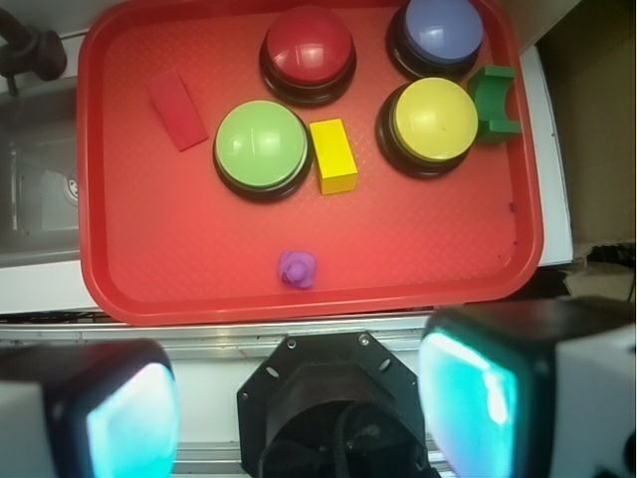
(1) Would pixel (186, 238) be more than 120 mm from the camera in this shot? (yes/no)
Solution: yes
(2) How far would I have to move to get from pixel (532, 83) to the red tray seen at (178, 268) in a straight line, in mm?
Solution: I'd say 383 mm.
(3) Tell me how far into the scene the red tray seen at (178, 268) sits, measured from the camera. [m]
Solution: It's about 0.287 m away.
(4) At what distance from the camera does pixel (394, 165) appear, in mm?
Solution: Somewhere near 291 mm.
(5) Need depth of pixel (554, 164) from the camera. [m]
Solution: That's 0.302 m.
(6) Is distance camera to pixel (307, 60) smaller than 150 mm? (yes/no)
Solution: no
